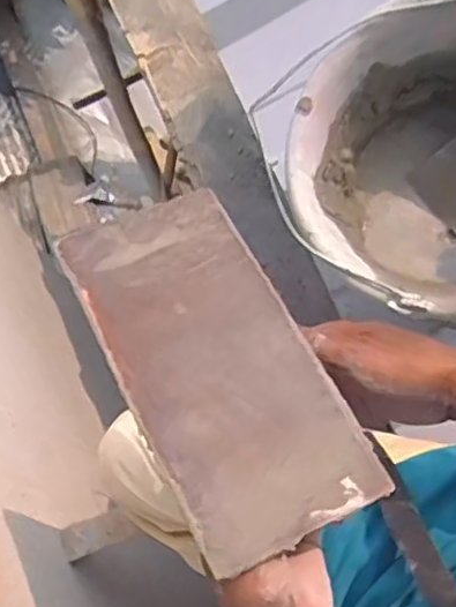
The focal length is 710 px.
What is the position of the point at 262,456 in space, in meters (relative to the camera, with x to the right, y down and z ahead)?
(0.018, 0.079, 0.356)

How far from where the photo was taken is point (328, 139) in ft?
1.964

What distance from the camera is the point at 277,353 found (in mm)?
388

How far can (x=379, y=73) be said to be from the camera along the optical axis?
1.944ft

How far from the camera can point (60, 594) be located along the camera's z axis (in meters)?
0.772

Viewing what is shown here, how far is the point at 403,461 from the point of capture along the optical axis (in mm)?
545

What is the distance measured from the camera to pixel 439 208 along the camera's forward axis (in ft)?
2.093

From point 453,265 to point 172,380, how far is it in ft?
1.134

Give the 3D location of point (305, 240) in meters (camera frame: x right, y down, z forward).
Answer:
(0.060, -0.046, 0.550)

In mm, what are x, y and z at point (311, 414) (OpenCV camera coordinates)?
(44, 60, 369)

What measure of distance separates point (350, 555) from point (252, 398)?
8.04 inches

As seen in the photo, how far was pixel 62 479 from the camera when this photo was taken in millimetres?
886

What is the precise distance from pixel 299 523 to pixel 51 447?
62.4 centimetres

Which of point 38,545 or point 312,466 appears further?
point 38,545

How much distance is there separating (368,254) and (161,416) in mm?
320

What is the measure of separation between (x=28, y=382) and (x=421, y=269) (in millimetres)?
537

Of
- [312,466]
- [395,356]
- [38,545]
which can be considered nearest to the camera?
[312,466]

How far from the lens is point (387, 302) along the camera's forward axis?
0.531 m

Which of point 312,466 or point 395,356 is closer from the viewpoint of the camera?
point 312,466

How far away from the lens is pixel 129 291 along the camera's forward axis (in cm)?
40.4

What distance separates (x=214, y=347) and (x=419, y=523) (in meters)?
0.215

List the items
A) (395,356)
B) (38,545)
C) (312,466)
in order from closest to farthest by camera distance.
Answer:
(312,466), (395,356), (38,545)

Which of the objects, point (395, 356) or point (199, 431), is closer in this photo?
point (199, 431)
